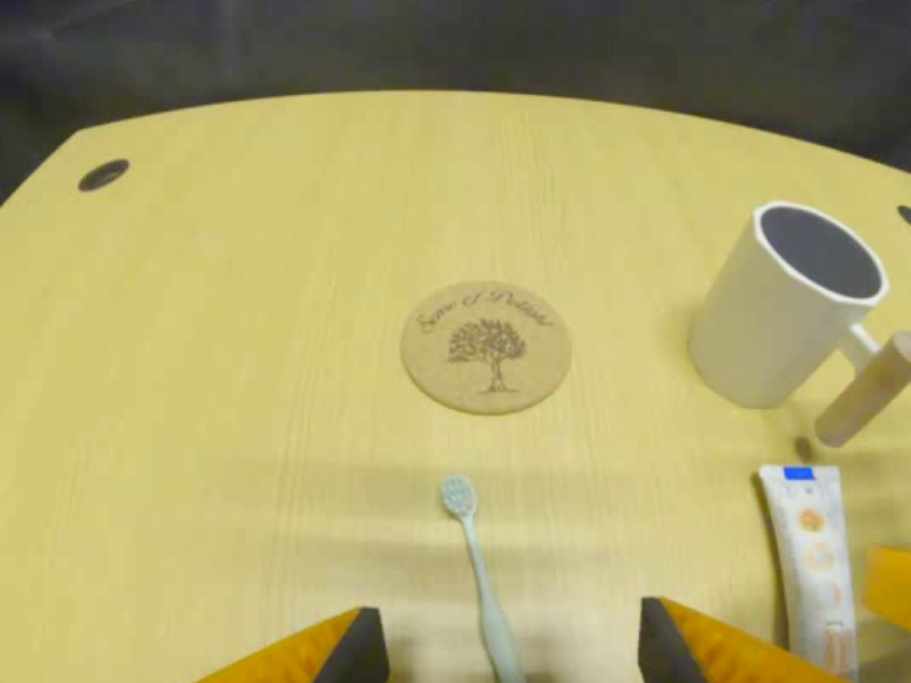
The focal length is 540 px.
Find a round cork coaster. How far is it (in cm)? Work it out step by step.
Position in the image: (489, 344)
Edges: (401, 348), (570, 348)
Size in pixels = 570 - 401 = 169 px
Physical size: about 9.2 cm
Distance from the camera = focal length * physical size / size in pixels = 540 * 9.2 / 169 = 29.4 cm
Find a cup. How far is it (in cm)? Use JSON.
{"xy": [796, 289], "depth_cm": 21.4}
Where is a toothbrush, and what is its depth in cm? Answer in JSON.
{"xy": [458, 496], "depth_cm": 23.8}
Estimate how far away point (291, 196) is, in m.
0.354
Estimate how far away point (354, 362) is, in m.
0.276
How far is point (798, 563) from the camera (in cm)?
21.8
